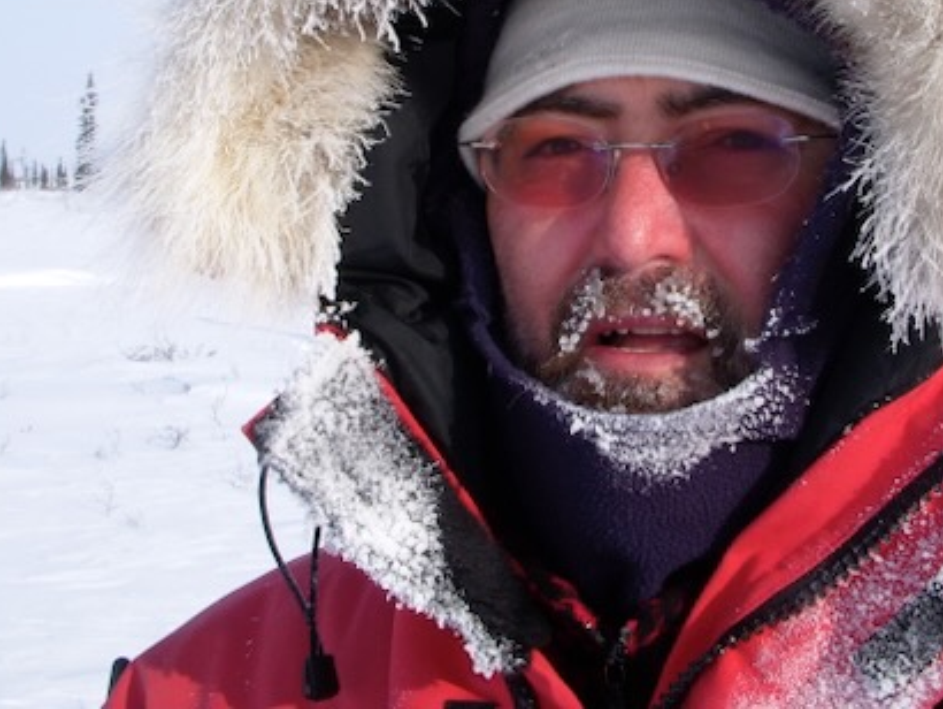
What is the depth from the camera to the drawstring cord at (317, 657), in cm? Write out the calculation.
Opposite edges: (263, 463), (323, 700)
Real size parallel to the image plane ≈ 9.5 cm
Size in the image = √((323 − 263)² + (700 − 463)²) = 244 px
Focal length ≈ 1620 px
Distance = focal length × real size ÷ size in the image = 1620 × 9.5 ÷ 244 = 63.1 cm
